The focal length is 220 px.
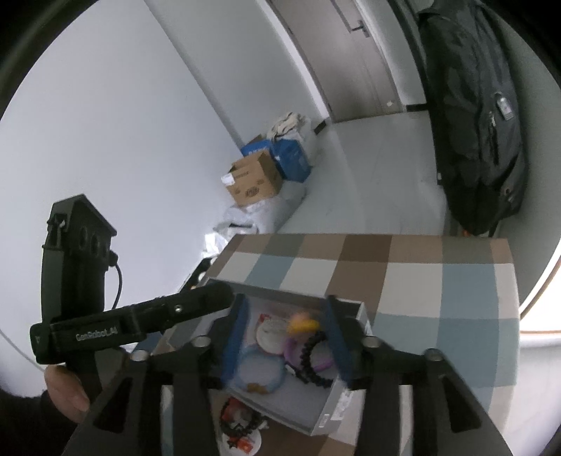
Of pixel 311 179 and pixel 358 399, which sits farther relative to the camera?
pixel 311 179

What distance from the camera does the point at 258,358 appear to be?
20.3 centimetres

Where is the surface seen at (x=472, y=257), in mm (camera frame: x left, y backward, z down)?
(-196, -166, 15)

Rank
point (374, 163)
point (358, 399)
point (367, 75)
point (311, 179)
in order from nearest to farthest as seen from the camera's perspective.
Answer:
1. point (358, 399)
2. point (374, 163)
3. point (311, 179)
4. point (367, 75)

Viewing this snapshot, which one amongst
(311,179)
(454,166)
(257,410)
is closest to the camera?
(257,410)

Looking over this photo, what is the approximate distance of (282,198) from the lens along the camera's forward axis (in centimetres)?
113.3

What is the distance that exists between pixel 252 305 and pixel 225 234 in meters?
0.922

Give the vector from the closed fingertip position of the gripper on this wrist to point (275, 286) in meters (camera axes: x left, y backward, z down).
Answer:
(0.016, -0.148, 0.018)

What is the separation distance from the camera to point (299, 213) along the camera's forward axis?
3.815 feet

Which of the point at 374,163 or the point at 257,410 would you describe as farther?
the point at 374,163

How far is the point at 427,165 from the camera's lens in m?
0.967

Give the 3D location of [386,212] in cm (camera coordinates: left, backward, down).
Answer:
(-44.3, -88.1, -13.9)

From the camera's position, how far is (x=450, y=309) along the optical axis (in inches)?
5.83

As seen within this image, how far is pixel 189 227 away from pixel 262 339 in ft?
3.325

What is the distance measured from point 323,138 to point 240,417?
217.2cm

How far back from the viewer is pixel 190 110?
3.180ft

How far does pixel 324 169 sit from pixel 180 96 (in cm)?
104.7

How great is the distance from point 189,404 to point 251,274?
269 millimetres

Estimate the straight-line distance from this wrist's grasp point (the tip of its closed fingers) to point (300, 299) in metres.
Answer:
0.050

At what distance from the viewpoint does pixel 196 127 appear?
3.345ft

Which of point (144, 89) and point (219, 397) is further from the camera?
point (144, 89)

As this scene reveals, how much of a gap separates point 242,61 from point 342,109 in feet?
4.111

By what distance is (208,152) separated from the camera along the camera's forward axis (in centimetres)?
110.5

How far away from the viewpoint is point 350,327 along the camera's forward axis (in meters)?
0.088

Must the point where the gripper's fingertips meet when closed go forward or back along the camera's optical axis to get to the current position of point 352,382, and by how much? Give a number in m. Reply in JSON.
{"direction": "back", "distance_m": 0.066}

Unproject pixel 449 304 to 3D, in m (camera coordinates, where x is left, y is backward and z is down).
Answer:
(-0.150, -0.152, 0.056)

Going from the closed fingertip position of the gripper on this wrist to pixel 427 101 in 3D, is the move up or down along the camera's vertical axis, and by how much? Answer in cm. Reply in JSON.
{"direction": "up", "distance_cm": 58.4}
